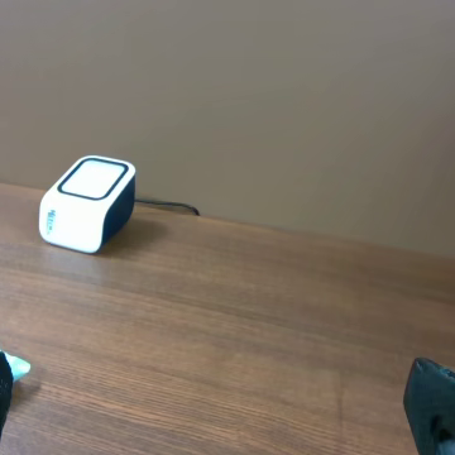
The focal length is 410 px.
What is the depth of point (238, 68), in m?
0.551
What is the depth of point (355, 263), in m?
0.558
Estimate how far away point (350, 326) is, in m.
0.429
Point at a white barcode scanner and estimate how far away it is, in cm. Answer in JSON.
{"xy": [87, 202], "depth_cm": 49.5}
